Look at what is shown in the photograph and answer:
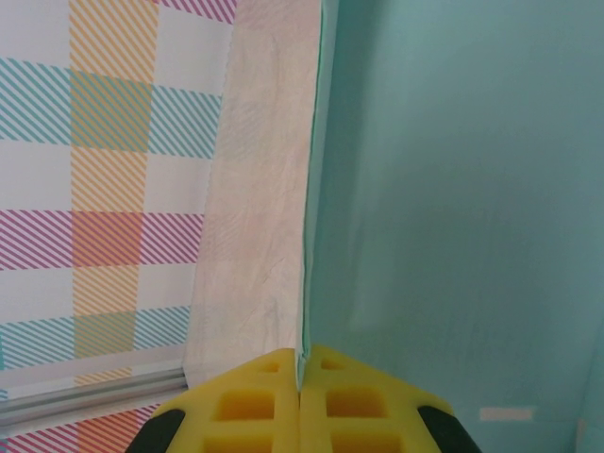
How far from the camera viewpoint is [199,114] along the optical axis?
0.491 m

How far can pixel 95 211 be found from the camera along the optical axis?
492mm

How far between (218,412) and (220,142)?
0.432 m

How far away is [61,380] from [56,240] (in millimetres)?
263

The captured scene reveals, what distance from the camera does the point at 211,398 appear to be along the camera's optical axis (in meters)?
0.066

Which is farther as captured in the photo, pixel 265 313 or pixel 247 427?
pixel 265 313

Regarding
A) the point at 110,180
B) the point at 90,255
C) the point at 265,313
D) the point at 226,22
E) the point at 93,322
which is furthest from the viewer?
the point at 93,322

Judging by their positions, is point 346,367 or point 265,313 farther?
point 265,313

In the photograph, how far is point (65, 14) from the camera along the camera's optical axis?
38.5 cm

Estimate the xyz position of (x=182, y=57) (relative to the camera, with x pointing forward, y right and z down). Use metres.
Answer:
(0.451, -0.140, -0.209)

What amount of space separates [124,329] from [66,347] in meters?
0.085

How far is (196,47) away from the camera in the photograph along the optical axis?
1.484 feet

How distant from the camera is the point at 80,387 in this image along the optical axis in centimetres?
61.5

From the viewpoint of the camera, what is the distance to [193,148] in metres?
0.510

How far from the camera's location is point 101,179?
1.563 feet

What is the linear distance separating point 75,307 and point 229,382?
57.5 centimetres

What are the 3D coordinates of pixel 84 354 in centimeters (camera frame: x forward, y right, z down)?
(59.0, -34.1, 20.4)
